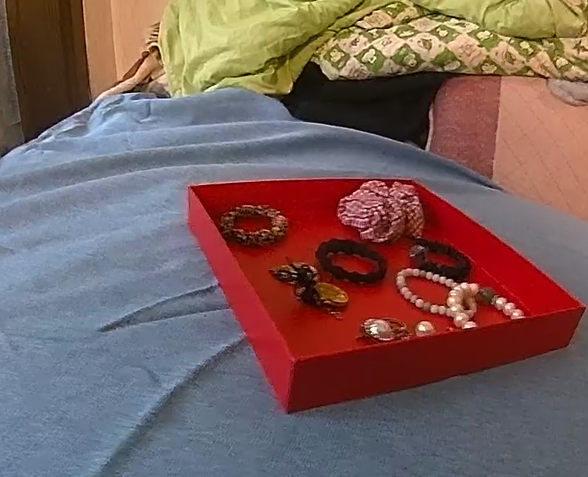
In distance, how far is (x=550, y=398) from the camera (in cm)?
26.1

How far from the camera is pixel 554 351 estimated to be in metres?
0.31

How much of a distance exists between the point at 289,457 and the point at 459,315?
169 mm

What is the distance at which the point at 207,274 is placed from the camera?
1.119ft

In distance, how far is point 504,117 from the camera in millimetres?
670

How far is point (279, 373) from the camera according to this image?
22.9cm

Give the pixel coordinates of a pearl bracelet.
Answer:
(453, 298)

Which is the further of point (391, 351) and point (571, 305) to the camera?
point (571, 305)

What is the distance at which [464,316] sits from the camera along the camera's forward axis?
31.4cm

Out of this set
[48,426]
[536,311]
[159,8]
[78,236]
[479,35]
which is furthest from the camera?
[159,8]

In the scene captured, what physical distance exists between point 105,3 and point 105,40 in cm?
11.0

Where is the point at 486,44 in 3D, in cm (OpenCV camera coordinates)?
(29.8, -30.9, 65.6)

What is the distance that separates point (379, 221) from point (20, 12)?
1.00 metres

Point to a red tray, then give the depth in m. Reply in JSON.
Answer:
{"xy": [429, 368], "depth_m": 0.256}

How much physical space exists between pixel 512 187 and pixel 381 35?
0.31 meters

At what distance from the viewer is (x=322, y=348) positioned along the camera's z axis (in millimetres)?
278

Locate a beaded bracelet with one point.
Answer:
[254, 224]

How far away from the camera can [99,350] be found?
0.25m

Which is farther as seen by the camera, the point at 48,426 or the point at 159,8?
the point at 159,8

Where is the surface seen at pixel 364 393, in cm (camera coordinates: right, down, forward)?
(3.8, 8.0, 24.3)
